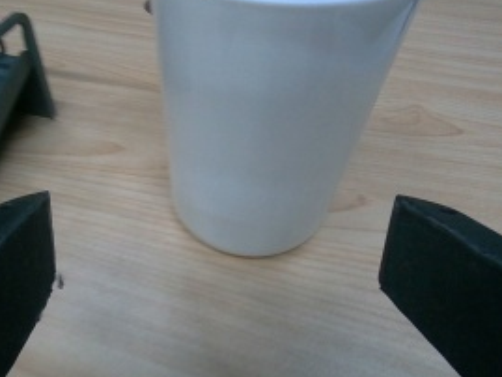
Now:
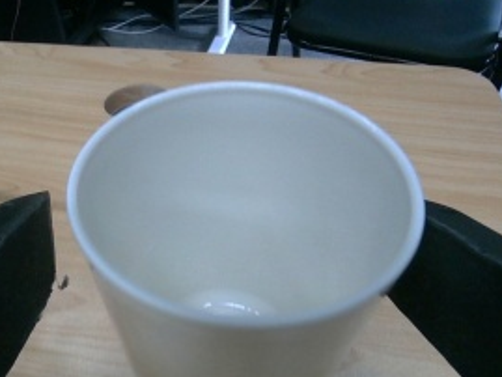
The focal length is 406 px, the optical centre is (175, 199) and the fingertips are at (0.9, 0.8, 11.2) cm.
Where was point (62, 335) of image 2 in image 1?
[103, 171]
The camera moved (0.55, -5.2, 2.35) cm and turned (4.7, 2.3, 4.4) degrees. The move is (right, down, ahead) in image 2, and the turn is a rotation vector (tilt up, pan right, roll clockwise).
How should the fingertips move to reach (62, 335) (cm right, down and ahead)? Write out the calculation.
In image 1: (103, 171)
Lens distortion: small
With the camera's turn undone = (103, 171) rotated by (-4.7, -2.3, -4.4) degrees = (86, 210)
Disparity in y = 210 − 335 = -125 px
Pixels from centre = 210 − 199 = 11 px
Depth = (focal length × move down − pixels from centre × move ahead) ÷ disparity = (406 × (-5.2) − 11 × 2.35) ÷ (-125) = (-2111.2 − 25.85) ÷ (-125) = -2137.05 ÷ (-125) = 17.1 cm
Right of the camera = (x − centre x) × depth ÷ focal length = (62 − 175) × 17.1 ÷ 406 = -4.8 cm
Down from the camera = (y − centre y) × depth ÷ focal length = (335 − 199) × 17.1 ÷ 406 = 5.7 cm
Offset = (right, down, depth) − fingertips = (-4.8, 5.7, 17.1) − (0.9, 0.8, 11.2) = (-5.7, 4.9, 5.9) cm
Between the fingers? no
